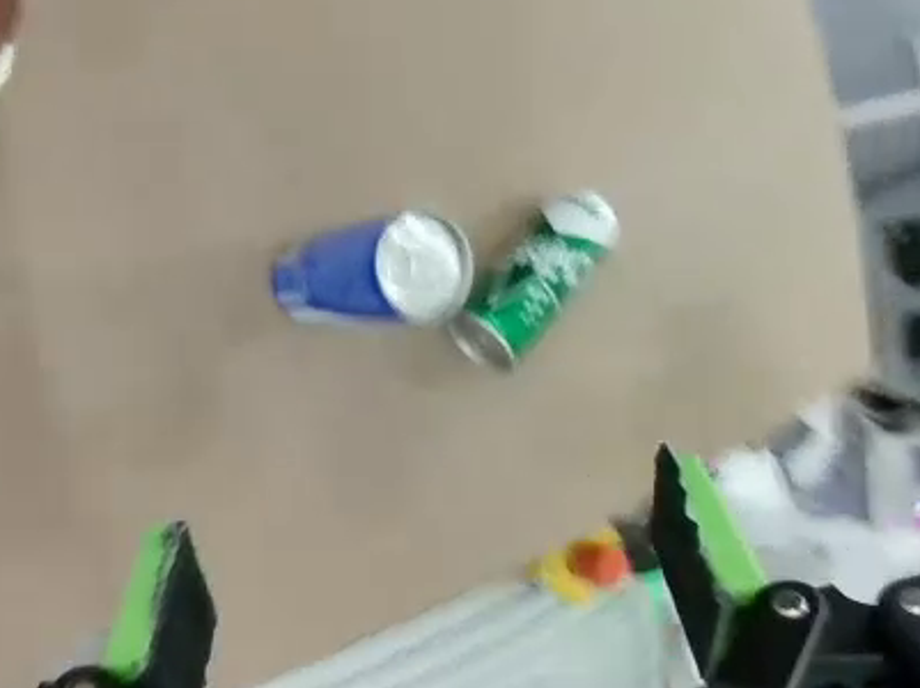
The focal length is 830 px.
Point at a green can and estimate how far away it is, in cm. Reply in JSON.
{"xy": [524, 292], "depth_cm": 51.8}
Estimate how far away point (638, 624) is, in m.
0.78
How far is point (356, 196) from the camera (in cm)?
52.1
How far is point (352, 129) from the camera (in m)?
0.52
